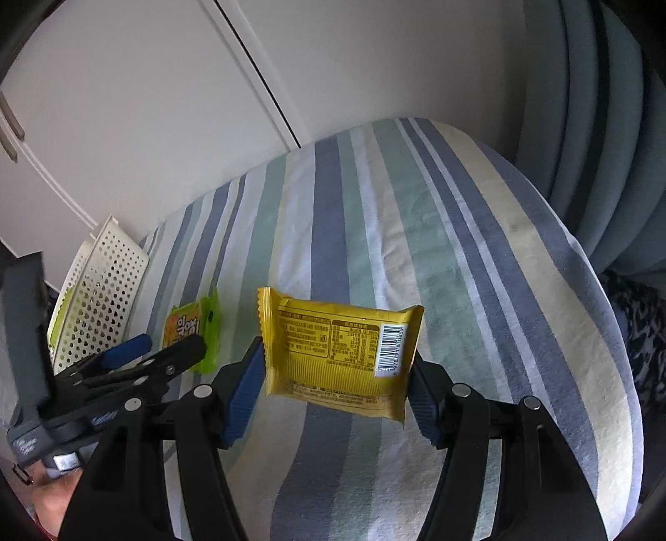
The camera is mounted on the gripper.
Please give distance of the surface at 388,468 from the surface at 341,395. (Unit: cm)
6.6
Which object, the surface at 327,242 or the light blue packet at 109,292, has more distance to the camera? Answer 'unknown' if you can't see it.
unknown
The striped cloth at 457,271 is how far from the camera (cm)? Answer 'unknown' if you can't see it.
16.2
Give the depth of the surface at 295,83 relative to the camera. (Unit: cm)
25.6
